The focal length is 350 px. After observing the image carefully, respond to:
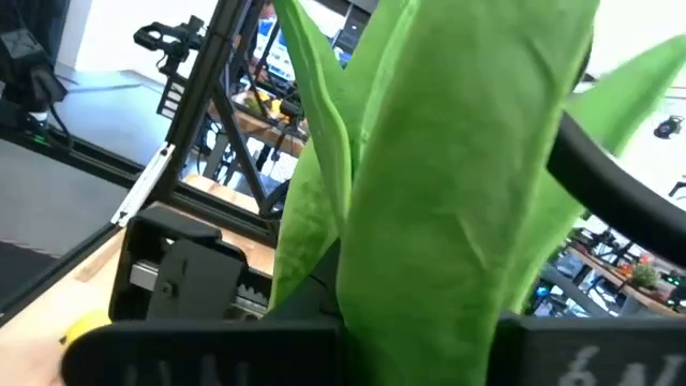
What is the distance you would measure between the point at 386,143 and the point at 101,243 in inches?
20.26

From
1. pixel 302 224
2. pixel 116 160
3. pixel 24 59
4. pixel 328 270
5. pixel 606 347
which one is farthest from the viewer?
pixel 116 160

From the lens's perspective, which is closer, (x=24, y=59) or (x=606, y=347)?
(x=606, y=347)

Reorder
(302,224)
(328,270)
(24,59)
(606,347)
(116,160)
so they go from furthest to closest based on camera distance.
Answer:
(116,160)
(24,59)
(302,224)
(328,270)
(606,347)

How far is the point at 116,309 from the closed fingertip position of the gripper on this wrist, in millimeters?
126

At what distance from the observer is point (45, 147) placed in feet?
1.888

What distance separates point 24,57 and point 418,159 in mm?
706

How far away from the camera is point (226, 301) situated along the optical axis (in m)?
0.136

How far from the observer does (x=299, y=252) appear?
10.0cm

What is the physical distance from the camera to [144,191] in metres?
0.540

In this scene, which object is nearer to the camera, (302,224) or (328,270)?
(328,270)

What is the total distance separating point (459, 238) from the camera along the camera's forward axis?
2.07 inches

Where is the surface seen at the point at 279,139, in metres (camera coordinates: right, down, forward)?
(-0.287, -0.246, 1.593)

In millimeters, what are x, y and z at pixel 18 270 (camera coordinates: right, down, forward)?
(-342, 81, 365)

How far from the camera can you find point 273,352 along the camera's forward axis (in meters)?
0.034

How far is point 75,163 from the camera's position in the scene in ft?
1.910

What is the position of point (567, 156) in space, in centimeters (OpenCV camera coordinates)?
(4.0, -0.7, 6.2)

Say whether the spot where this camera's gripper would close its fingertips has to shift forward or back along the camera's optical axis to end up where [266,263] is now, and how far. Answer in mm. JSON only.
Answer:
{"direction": "forward", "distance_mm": 488}

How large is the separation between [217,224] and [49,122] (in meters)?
0.328

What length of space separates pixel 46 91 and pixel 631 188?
74.9 cm

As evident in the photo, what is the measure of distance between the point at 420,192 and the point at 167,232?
4.80 inches

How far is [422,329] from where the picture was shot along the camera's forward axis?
0.056 meters

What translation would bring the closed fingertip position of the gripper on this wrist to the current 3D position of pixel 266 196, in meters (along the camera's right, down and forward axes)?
(-0.146, -0.013, 0.515)

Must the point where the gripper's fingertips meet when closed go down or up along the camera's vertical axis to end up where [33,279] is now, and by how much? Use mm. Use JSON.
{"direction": "down", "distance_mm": 70}

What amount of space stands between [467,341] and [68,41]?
163.87 inches

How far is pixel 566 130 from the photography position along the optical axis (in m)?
0.062
